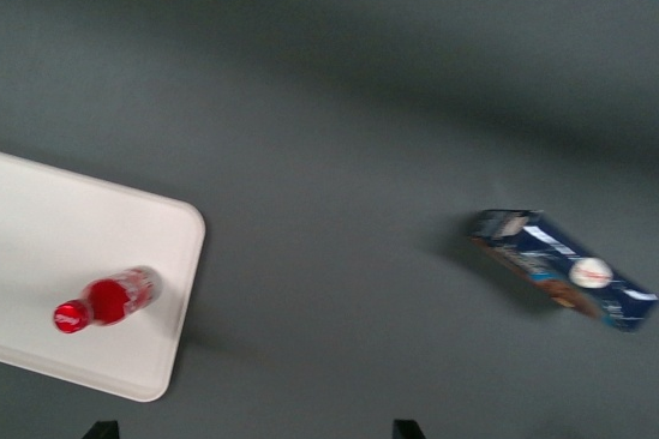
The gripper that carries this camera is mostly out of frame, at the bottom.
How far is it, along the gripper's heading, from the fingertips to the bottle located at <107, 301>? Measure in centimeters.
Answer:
30 cm.
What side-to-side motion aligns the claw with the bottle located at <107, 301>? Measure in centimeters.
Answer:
16 cm left.
